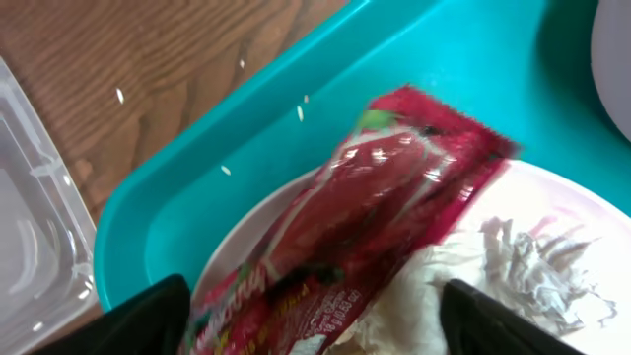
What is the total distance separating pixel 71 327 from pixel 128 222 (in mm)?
76

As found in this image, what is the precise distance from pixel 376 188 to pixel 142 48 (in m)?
0.131

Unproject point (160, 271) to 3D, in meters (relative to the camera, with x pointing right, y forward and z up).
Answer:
(-0.073, 0.148, -0.043)

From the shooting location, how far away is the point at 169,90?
0.148 metres

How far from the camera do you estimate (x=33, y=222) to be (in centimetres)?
15.2

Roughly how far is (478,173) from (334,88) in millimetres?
67

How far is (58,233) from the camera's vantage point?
6.05 inches

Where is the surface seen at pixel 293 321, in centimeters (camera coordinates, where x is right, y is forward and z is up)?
(-0.7, 9.6, -4.3)

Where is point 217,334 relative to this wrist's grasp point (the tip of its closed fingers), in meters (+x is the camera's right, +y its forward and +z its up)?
(-0.029, 0.000, -0.013)

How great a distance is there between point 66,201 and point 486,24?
0.202m

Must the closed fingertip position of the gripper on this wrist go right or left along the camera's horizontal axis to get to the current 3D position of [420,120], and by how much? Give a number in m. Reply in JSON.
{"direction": "right", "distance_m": 0.032}

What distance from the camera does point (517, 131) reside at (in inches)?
4.72

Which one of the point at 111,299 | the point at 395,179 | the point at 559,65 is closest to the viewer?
the point at 395,179

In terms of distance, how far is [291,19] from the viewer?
0.136m

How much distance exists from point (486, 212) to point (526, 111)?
1.61 inches

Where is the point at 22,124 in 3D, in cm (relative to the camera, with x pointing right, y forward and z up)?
(-14.6, 15.7, 2.7)

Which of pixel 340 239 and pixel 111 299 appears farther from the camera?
pixel 111 299

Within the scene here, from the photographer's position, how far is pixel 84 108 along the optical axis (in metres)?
0.156

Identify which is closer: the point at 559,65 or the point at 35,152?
the point at 559,65

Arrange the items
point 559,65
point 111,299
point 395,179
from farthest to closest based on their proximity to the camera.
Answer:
point 111,299 > point 559,65 > point 395,179

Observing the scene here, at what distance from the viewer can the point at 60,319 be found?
0.528 feet

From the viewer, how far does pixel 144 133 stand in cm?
15.1

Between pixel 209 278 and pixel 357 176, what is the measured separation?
2.84 inches

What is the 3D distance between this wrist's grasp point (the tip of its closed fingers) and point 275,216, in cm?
3.3

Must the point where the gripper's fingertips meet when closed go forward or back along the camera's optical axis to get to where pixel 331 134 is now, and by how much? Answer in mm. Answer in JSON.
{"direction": "forward", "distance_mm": 37}

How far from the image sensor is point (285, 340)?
99mm
